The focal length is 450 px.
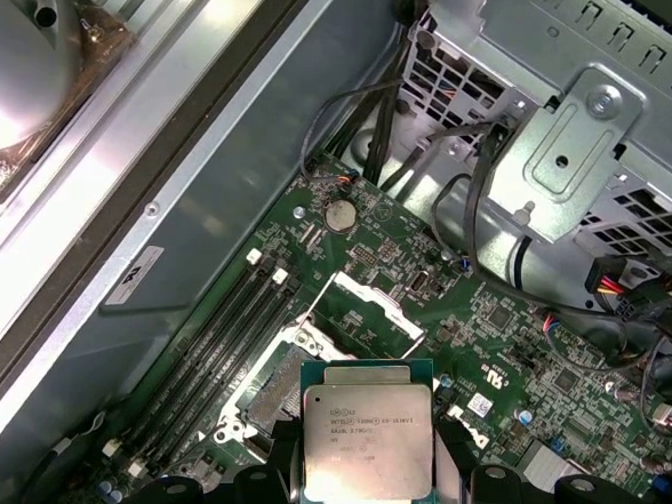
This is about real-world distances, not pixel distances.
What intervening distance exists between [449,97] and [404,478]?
0.216m

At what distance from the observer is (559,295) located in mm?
305

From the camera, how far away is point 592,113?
0.717 feet

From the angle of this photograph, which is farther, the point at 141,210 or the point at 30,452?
the point at 30,452

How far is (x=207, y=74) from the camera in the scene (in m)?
0.154

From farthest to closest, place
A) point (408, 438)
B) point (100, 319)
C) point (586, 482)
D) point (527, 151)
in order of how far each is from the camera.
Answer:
point (527, 151)
point (100, 319)
point (408, 438)
point (586, 482)

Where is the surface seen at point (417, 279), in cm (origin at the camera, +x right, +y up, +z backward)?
(5.3, -1.8, -29.4)

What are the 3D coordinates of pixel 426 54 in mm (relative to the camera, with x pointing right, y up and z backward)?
(50, 108, -248)

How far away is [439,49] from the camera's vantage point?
237mm

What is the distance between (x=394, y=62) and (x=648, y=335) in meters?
0.240

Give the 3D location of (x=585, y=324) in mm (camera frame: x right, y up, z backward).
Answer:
(169, -49, -301)

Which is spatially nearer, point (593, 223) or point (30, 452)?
point (30, 452)

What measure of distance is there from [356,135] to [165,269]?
0.555ft

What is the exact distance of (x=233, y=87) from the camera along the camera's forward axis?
154mm

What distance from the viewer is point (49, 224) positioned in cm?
32.3

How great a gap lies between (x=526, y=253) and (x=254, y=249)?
0.599 feet

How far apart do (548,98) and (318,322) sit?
0.600 feet

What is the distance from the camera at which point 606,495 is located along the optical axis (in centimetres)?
9.7

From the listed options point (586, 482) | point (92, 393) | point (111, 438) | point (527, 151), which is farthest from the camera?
point (111, 438)

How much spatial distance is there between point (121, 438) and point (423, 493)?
0.723 ft

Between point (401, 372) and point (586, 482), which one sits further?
point (401, 372)

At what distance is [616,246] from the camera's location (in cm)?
29.1

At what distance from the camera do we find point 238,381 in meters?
0.290
